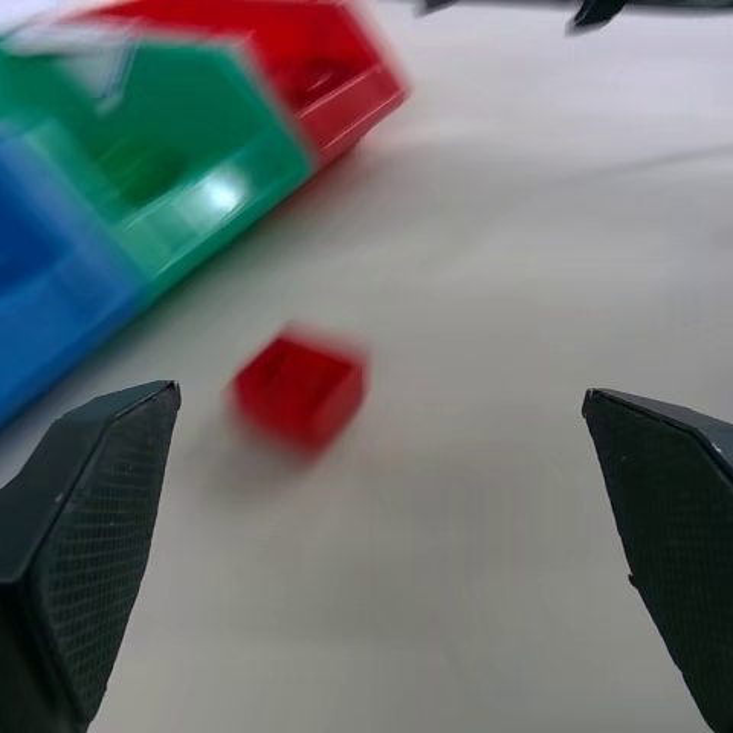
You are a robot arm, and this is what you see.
Query: Jaw opening for the red block?
Result: Roughly 0.034 m.
Query: Give me the range from the camera to the red block.
Result: Roughly 0.177 m from the viewpoint.
